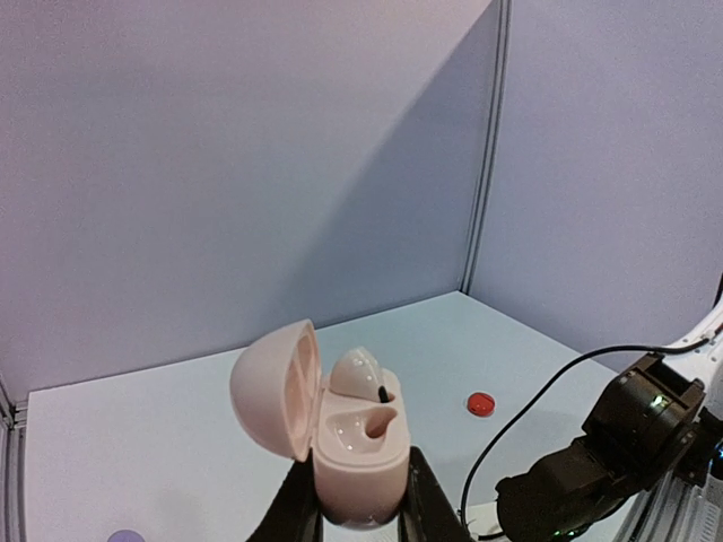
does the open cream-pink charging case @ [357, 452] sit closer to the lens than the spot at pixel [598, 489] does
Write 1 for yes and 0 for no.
1
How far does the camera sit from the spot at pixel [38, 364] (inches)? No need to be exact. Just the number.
19
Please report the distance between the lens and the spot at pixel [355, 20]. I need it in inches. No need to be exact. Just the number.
25
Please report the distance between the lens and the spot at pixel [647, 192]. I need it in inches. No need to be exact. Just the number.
27
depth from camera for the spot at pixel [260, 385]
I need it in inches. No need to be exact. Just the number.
3
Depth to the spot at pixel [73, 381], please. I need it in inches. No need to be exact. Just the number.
21
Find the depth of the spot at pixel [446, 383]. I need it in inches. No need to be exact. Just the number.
27
